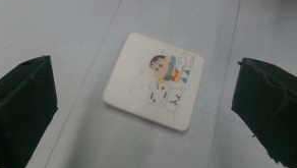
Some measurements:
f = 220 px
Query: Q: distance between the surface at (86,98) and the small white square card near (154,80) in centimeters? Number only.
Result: 4.7
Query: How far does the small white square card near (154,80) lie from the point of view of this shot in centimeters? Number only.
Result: 15.4
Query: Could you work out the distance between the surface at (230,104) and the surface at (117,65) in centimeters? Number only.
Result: 8.3
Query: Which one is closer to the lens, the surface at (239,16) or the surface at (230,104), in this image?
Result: surface at (230,104)
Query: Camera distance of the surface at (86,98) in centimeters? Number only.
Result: 14.1
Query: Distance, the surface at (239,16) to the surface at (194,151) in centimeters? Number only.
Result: 11.9
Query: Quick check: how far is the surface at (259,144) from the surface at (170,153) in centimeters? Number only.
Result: 6.1
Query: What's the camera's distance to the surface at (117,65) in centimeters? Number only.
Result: 15.4
